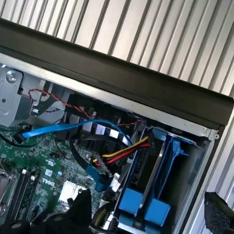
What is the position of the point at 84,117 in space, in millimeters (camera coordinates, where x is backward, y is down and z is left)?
(-274, 0, 45)

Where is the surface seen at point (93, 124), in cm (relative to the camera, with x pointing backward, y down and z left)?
(-27.7, 1.1, 3.3)

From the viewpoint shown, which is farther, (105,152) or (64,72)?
(105,152)

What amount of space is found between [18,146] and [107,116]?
0.669ft

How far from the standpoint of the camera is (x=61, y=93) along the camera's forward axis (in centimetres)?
27.8

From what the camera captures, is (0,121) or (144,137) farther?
(0,121)

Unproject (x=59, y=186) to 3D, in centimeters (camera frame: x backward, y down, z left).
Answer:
(-37.6, 13.3, 11.1)

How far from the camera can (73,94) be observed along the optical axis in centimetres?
27.8

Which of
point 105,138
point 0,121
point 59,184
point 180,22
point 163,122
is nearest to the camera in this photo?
point 163,122

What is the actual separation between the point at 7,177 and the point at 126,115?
286 millimetres

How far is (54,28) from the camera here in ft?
1.29

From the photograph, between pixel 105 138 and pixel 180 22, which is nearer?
pixel 105 138

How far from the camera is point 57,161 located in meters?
0.38

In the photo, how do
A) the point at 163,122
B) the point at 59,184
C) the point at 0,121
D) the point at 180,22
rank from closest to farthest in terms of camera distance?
the point at 163,122, the point at 0,121, the point at 180,22, the point at 59,184

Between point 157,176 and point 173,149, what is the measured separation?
0.146ft

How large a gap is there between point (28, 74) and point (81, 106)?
93 mm

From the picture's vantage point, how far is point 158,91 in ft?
0.63

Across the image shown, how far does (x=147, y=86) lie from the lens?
195 millimetres

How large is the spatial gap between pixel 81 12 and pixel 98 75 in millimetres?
250

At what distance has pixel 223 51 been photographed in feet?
1.10

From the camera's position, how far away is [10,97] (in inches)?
11.69

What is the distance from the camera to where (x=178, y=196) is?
0.758 feet

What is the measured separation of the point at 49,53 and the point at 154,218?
21.5 centimetres
